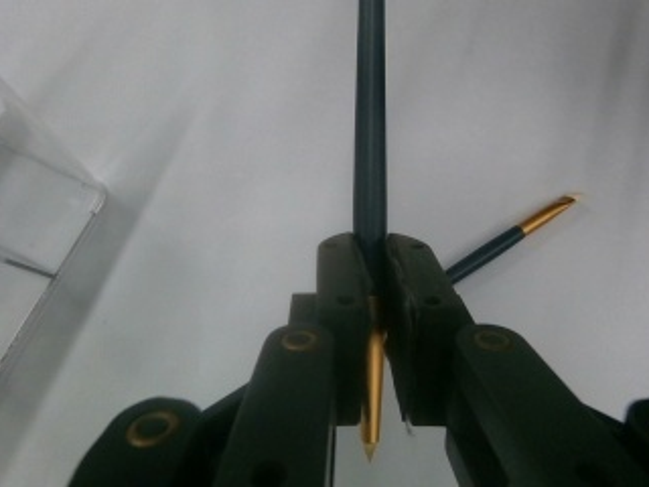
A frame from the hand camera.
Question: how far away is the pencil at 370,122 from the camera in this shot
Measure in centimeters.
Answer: Approx. 9.0 cm

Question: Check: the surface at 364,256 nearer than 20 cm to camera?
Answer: Yes

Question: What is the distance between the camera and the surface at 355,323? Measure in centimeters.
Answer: Approx. 7.3 cm

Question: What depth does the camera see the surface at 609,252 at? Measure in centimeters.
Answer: Approx. 21.9 cm

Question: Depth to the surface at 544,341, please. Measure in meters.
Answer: Approx. 0.203 m

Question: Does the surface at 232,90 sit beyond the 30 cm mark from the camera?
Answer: No

